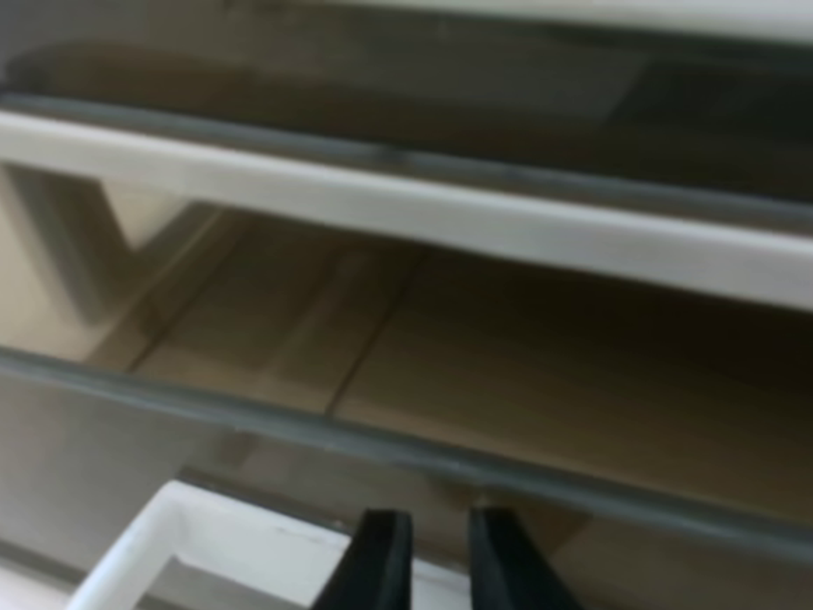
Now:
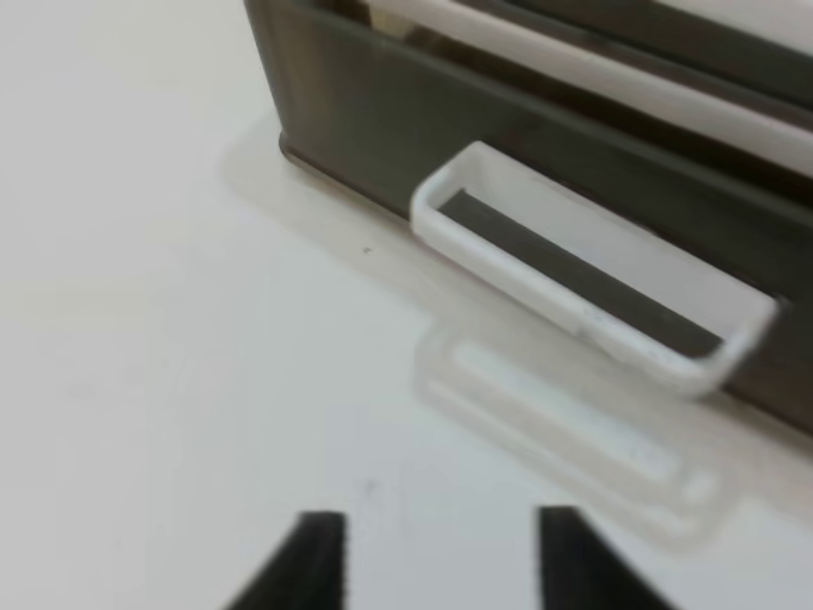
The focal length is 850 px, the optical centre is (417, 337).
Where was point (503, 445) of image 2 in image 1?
out of view
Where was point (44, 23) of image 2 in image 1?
out of view
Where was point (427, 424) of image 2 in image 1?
out of view
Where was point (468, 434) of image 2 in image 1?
out of view
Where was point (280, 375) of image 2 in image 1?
out of view
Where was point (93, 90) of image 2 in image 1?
out of view
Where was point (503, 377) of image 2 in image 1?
out of view
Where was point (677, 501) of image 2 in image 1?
out of view
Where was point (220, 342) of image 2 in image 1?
out of view
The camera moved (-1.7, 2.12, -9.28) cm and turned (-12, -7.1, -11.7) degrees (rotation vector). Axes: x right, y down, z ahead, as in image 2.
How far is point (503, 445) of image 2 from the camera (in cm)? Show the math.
In image 1: out of view, so can't triangulate
Depth by eye ≈ 27.5 cm
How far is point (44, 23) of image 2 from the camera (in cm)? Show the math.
In image 1: out of view, so can't triangulate
Depth by eye ≈ 39.5 cm
